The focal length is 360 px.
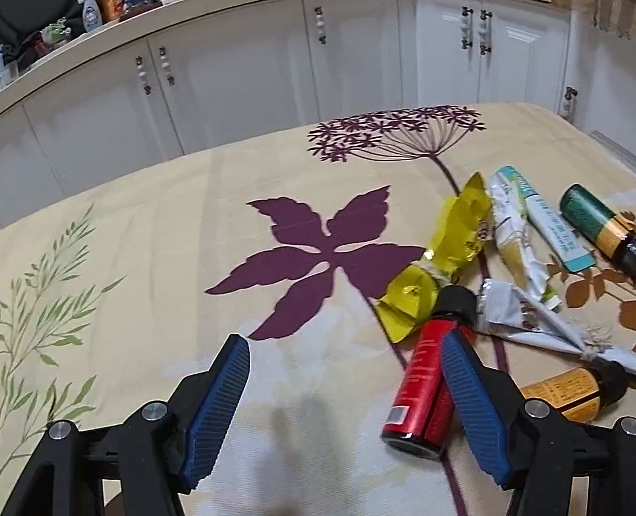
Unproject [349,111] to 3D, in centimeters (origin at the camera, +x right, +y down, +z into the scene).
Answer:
(9.5, -47.1, 106.7)

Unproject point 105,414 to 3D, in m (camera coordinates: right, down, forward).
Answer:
(-0.109, 0.079, 0.143)

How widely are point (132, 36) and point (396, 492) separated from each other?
3.350 ft

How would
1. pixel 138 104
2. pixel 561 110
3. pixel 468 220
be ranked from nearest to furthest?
pixel 468 220, pixel 561 110, pixel 138 104

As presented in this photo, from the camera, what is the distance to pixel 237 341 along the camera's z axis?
0.113m

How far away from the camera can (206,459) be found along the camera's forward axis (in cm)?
7.4

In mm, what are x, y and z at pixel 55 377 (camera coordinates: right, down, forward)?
(-159, 72, 160)

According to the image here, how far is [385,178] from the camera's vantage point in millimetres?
243

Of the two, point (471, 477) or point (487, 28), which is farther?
point (487, 28)

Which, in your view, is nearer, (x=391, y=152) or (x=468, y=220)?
(x=468, y=220)

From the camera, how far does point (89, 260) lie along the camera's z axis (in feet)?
0.771

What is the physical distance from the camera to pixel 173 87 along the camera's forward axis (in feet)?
2.759

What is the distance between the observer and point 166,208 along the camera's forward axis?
26.2cm

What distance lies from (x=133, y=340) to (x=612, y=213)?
0.286 m

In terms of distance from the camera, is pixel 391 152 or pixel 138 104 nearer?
pixel 391 152

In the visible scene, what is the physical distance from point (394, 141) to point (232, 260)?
0.166 meters

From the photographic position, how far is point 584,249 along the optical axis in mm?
163

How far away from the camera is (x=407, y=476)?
0.111 meters

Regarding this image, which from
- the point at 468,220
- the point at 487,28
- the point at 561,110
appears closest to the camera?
the point at 468,220

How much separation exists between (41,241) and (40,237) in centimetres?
1.1

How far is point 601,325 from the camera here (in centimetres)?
13.2

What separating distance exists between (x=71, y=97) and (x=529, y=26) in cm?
115.6

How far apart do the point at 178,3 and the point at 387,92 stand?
0.706 m
